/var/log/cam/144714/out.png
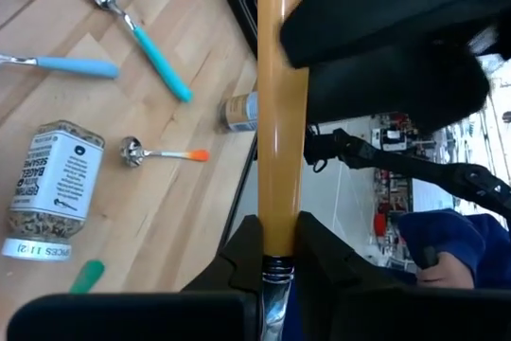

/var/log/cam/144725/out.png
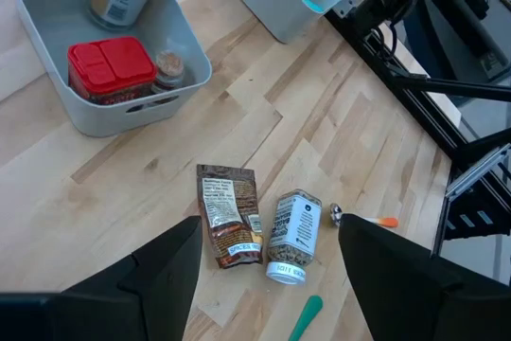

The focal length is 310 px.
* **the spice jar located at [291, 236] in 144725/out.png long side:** 11.2 centimeters
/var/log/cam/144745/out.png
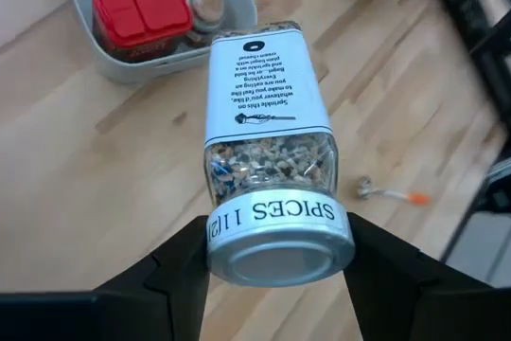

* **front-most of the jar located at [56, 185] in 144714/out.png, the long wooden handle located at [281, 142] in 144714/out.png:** The long wooden handle
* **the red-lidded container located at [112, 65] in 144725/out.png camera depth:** 26.1 centimeters
